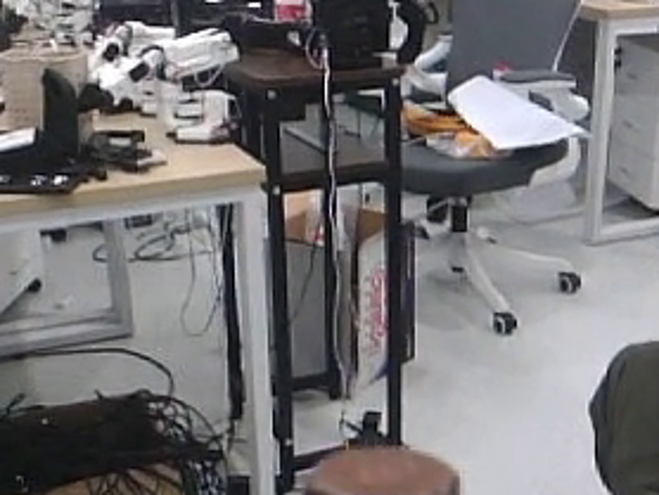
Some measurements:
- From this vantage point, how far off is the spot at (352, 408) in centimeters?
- 260 centimetres.
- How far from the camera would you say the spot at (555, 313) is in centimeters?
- 309 centimetres.
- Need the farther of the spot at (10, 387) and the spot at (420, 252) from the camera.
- The spot at (420, 252).
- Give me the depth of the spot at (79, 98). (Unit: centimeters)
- 197 centimetres.
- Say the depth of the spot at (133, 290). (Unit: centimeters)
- 340 centimetres.
